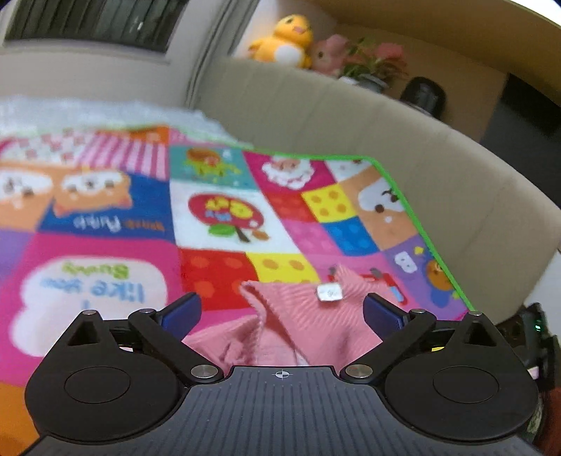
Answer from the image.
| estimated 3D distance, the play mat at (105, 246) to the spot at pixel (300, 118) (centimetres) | 65.4 |
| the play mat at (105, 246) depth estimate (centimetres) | 24.6 |
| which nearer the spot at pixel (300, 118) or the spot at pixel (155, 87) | spot at pixel (300, 118) |
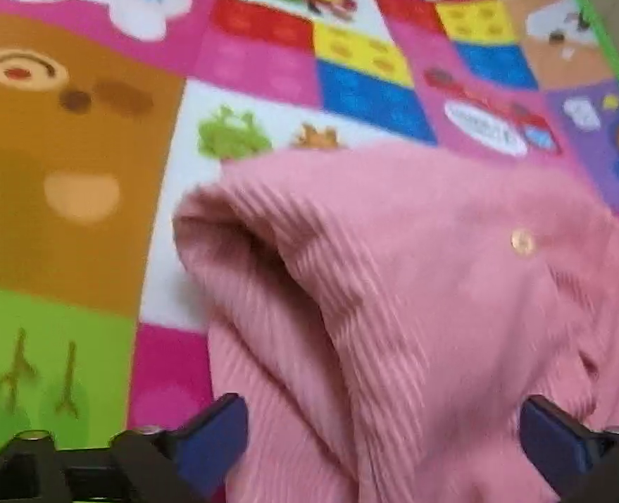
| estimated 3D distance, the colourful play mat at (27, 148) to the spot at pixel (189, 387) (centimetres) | 13.5 |
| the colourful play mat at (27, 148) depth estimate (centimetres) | 21.6 |
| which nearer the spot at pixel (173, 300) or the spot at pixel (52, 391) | spot at pixel (52, 391) |
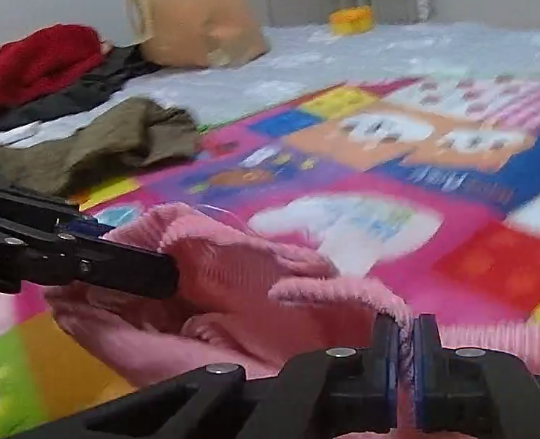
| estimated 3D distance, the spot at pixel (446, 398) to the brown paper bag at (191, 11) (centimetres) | 129.4 |
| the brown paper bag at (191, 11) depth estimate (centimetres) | 124.7 |
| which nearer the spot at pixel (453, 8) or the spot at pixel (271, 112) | spot at pixel (271, 112) |
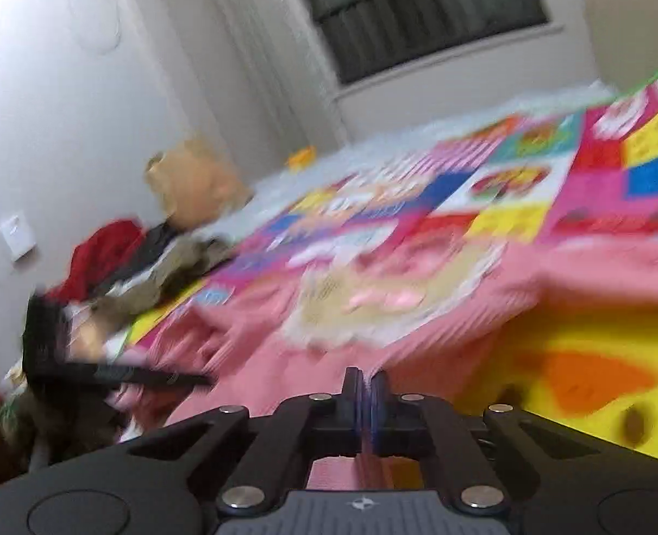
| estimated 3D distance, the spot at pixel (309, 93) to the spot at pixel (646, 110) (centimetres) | 223.9 |
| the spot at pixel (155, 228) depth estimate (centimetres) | 148.8 |
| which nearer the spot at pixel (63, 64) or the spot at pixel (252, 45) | spot at pixel (63, 64) |
